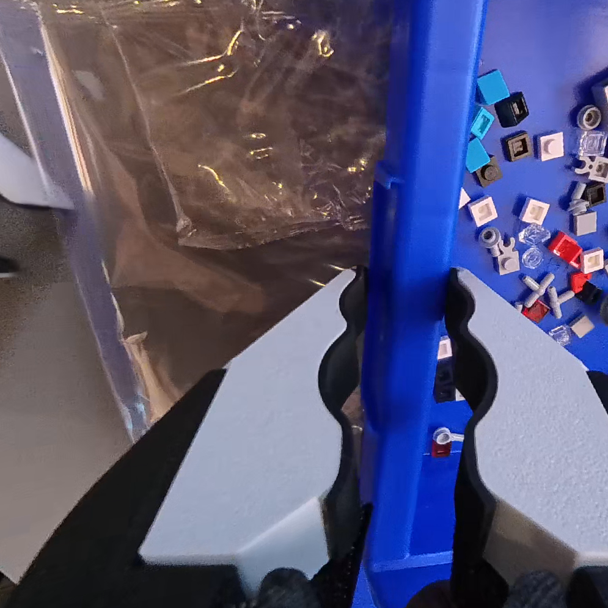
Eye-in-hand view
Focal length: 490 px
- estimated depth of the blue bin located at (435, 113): 11.0 cm.
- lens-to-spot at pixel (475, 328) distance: 10.1 cm.
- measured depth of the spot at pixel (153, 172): 22.6 cm.
